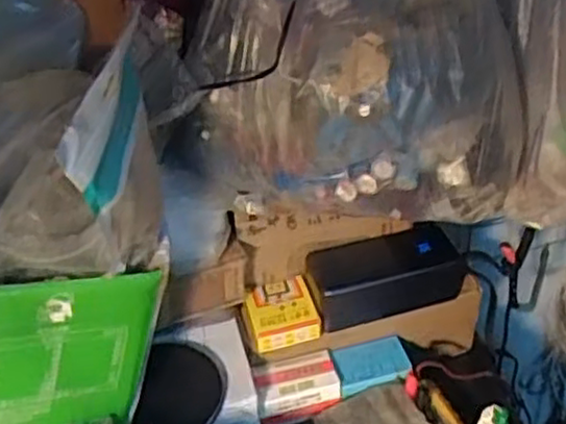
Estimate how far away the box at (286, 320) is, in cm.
60.6
